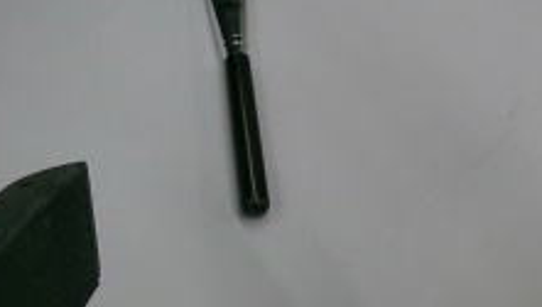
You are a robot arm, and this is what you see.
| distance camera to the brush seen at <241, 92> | 22.6 cm. |
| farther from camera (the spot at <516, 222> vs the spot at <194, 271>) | The spot at <516, 222>. |
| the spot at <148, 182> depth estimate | 20.6 cm. |
